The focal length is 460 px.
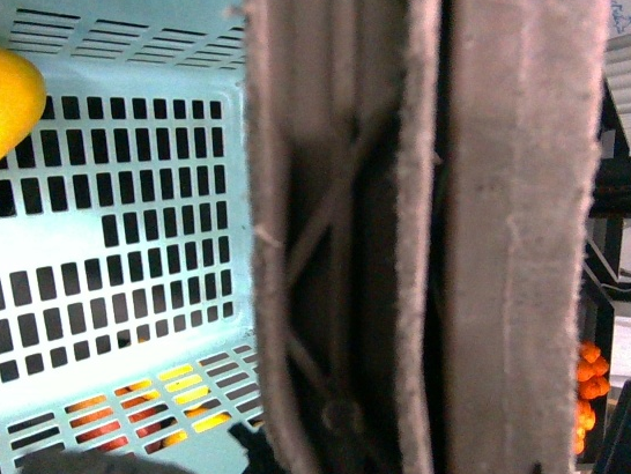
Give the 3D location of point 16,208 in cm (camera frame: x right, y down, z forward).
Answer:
(-16.8, -1.6, 26.2)

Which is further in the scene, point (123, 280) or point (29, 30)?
point (123, 280)

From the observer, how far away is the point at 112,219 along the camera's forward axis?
0.301m

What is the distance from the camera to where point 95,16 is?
0.191 meters

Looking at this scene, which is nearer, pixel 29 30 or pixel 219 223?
pixel 29 30

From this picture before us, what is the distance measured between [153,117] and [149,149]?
2.1 cm

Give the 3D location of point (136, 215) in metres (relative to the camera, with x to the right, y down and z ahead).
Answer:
(-0.118, -0.014, 0.308)

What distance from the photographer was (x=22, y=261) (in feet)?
0.889

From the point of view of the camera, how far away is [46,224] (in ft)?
0.899

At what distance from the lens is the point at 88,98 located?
27.3 centimetres

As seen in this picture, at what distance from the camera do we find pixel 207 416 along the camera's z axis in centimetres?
28.7

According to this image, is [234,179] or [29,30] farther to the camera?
[234,179]

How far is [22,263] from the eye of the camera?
0.889ft

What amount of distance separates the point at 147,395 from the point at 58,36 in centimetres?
22.0

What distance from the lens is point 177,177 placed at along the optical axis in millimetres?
319

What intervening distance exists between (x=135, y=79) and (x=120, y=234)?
0.098 meters

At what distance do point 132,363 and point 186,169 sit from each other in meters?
0.143

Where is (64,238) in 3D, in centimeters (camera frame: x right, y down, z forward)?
(-15.2, 0.1, 28.2)

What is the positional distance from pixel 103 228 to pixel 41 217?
0.037 m

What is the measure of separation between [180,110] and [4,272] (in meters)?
0.145

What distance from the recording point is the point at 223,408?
0.971 ft
